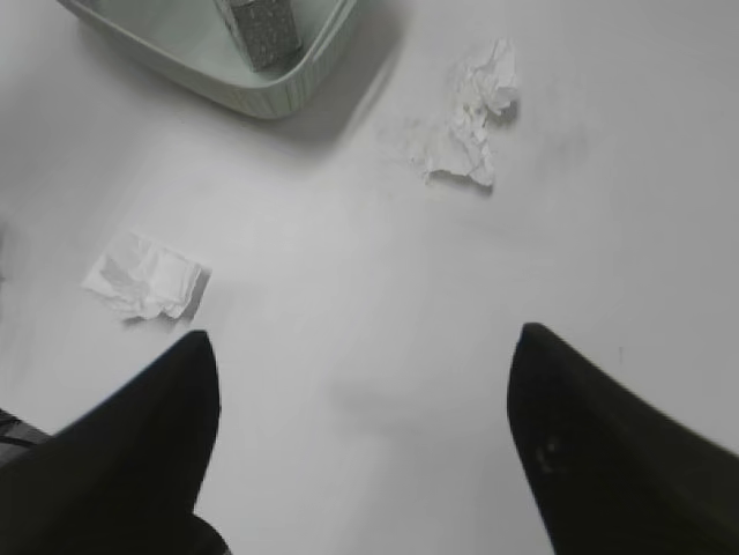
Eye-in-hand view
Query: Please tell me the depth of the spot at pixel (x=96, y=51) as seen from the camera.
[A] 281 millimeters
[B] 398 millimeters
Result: B
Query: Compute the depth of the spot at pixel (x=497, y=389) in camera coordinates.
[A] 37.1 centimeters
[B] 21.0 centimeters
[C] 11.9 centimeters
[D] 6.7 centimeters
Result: A
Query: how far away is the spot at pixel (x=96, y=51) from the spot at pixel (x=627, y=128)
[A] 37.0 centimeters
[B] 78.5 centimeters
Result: A
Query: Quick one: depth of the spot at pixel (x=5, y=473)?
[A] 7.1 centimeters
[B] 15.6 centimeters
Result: A
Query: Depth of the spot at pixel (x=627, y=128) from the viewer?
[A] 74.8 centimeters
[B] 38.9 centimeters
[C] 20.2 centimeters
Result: B
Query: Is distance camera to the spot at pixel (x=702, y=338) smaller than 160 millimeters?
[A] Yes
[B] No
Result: B
